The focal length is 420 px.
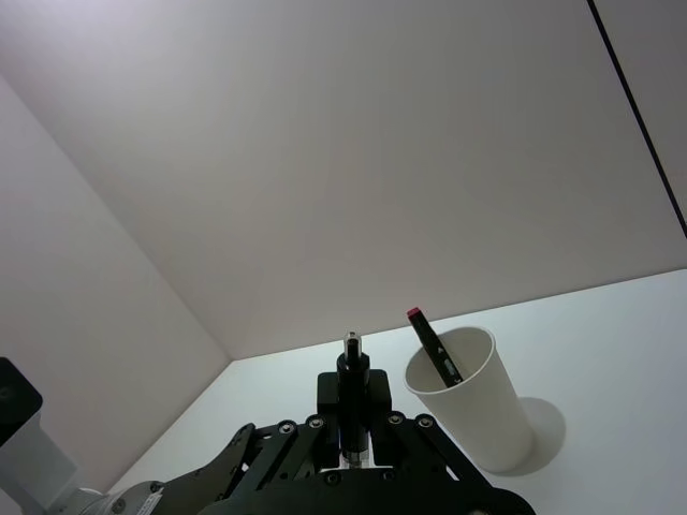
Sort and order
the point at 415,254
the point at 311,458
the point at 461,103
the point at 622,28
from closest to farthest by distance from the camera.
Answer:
the point at 311,458 → the point at 622,28 → the point at 461,103 → the point at 415,254

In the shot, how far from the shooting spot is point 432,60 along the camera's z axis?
470 millimetres

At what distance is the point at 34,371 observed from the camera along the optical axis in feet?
2.579

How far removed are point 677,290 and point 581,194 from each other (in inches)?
5.44

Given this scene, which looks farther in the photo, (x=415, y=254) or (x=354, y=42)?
(x=415, y=254)

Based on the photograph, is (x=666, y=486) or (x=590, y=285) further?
(x=590, y=285)

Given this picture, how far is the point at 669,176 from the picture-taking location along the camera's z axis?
0.425m

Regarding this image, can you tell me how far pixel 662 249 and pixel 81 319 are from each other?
0.978 m

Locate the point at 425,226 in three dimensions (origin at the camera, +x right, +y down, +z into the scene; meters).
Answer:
(0.119, -0.044, 0.591)

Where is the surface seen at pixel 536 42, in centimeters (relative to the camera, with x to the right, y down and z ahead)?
(19.4, -21.5, 41.6)

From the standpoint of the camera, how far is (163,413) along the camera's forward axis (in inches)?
36.29

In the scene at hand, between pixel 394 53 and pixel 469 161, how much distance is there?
0.508 ft

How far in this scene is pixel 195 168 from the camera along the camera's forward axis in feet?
2.447

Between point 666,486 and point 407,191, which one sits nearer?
point 666,486

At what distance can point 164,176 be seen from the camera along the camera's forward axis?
797 millimetres

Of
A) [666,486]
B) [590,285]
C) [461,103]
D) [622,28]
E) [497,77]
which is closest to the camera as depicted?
[666,486]

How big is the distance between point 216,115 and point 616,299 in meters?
0.605

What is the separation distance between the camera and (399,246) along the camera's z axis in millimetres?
631

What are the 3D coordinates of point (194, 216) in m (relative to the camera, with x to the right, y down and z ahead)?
(-0.283, -0.081, 0.820)

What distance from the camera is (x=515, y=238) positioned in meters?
0.539

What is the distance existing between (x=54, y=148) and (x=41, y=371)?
463 mm

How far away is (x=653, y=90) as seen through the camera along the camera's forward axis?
39.4cm

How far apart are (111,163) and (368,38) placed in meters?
0.622
